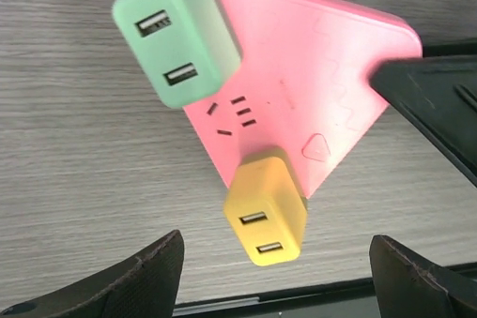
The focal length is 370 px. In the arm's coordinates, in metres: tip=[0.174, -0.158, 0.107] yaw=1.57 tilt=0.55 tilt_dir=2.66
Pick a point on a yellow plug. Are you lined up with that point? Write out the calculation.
Yellow plug: pixel (265, 204)
Where the gripper would land: (272, 229)
Offset right in the picture ~ -0.003 m
Offset up in the picture ~ 0.012 m
Picture right, in the arm's axes = (cos(yaw), sin(yaw)) = (cos(1.57), sin(1.57)) = (0.001, 1.000)
Picture up, in the arm's axes = (-sin(yaw), cos(yaw)) = (-1.000, 0.001)
Move = offset right * picture right + offset up * picture up = -0.003 * (0.001, 1.000) + 0.012 * (-1.000, 0.001) = (-0.012, -0.003) m
New position = tip + move = (0.174, -0.158) + (-0.012, -0.003) = (0.162, -0.161) m
Distance to move = sqrt((-0.012)**2 + (-0.003)**2) = 0.012 m
Lined up (within 0.02 m)? 0.012 < 0.02, so yes
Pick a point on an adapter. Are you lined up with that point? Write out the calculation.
Adapter: pixel (299, 97)
Where the gripper would land: (272, 229)
Offset right in the picture ~ 0.022 m
Offset up in the picture ~ 0.051 m
Picture right, in the arm's axes = (cos(yaw), sin(yaw)) = (cos(1.57), sin(1.57)) = (0.001, 1.000)
Picture up, in the arm's axes = (-sin(yaw), cos(yaw)) = (-1.000, 0.001)
Move = offset right * picture right + offset up * picture up = 0.022 * (0.001, 1.000) + 0.051 * (-1.000, 0.001) = (-0.051, 0.022) m
New position = tip + move = (0.174, -0.158) + (-0.051, 0.022) = (0.123, -0.136) m
Distance to move = sqrt((-0.051)**2 + 0.022**2) = 0.056 m
Lined up (within 0.02 m)? 0.056 >= 0.02, so no
